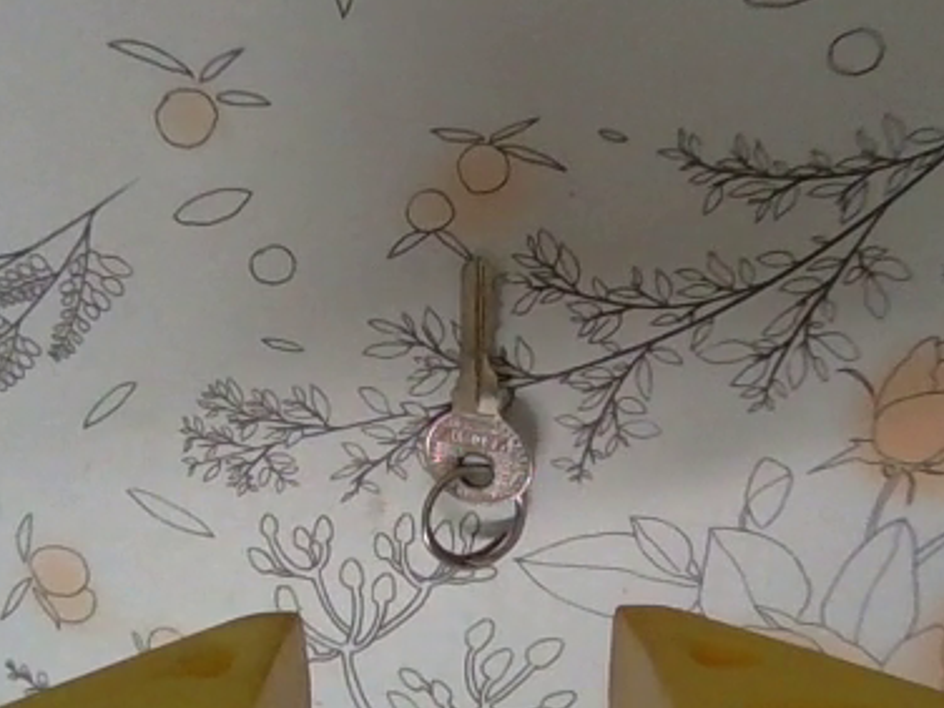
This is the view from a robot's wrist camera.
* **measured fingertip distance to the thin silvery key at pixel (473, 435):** 4 centimeters
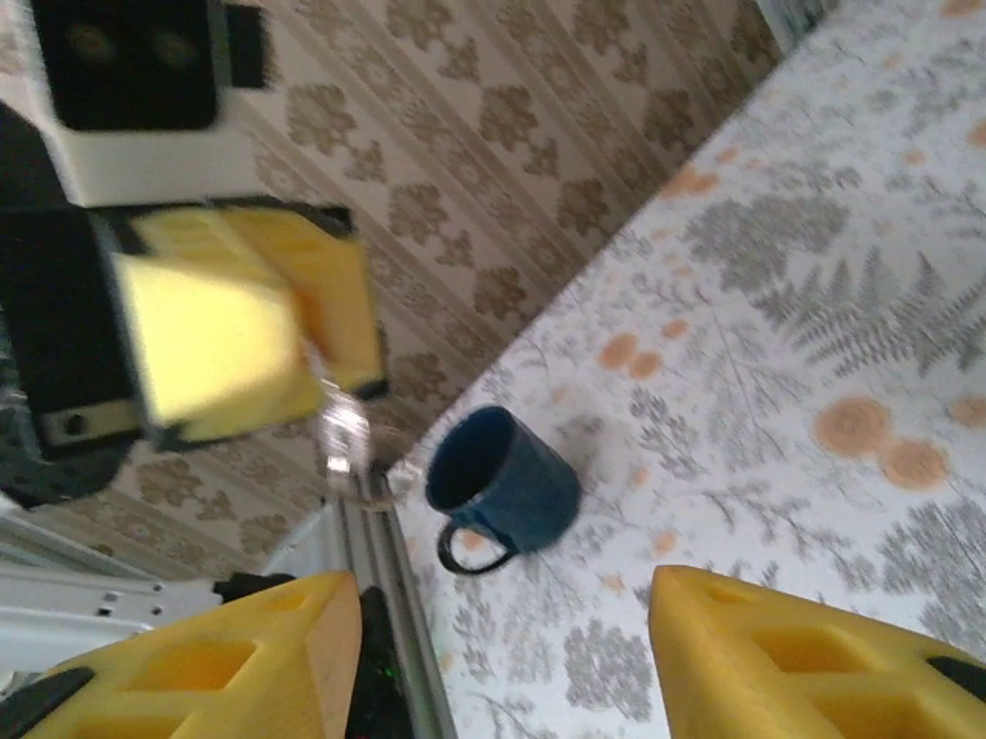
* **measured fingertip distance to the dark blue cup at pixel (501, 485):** 31 centimeters
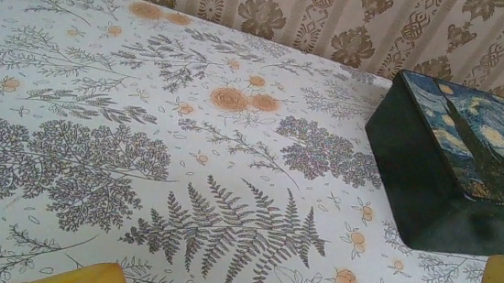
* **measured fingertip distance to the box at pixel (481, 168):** 27 centimeters
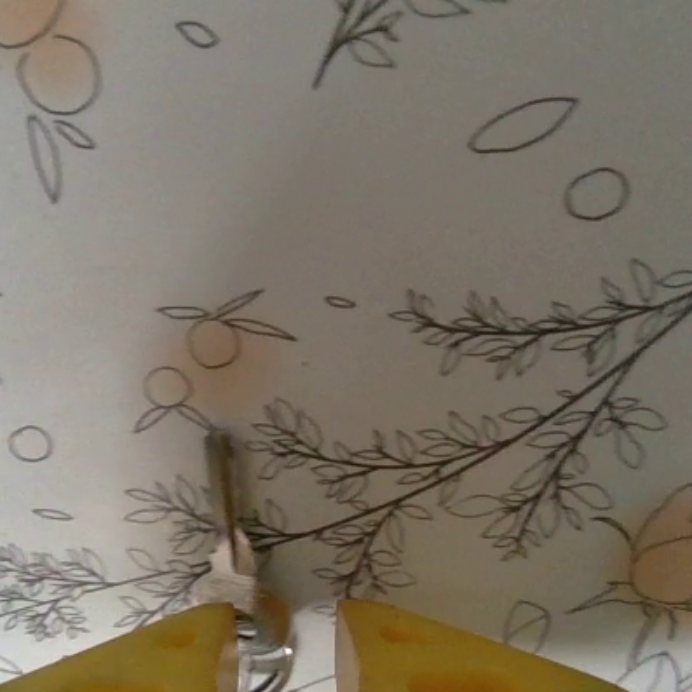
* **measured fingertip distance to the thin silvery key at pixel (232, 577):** 1 centimeter
